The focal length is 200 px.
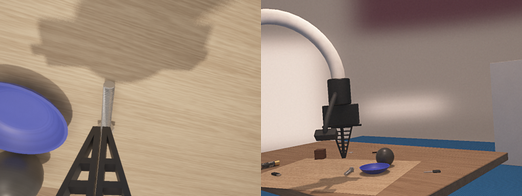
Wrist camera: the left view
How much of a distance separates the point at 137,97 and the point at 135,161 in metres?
0.110

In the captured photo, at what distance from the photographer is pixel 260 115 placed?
0.672 ft

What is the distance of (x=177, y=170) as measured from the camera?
0.277 meters

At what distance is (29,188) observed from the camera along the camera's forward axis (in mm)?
205

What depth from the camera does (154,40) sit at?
0.149 metres

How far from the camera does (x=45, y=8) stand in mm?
131

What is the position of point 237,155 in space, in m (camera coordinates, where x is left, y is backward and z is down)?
(-0.130, -0.252, 0.069)

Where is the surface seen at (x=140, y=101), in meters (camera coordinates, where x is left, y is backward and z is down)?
(-0.009, -0.189, 0.003)

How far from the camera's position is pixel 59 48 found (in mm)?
151

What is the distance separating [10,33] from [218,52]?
0.154 metres

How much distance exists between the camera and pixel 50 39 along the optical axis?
146mm

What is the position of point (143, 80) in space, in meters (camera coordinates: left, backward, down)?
(-0.011, -0.173, -0.015)

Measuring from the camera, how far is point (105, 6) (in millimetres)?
131

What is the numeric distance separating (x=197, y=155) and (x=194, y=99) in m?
0.095

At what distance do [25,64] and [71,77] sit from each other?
0.037m

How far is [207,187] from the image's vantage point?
314mm
